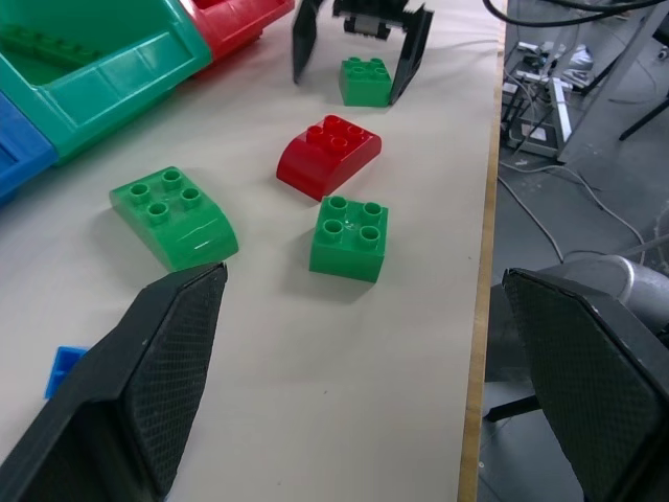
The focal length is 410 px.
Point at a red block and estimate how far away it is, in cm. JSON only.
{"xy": [332, 149], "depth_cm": 21.5}
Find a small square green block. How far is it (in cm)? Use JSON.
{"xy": [366, 84], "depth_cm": 27.3}
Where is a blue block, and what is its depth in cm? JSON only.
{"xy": [26, 152], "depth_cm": 17.0}
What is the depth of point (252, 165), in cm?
22.6
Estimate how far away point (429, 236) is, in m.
0.199
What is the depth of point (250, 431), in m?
0.131
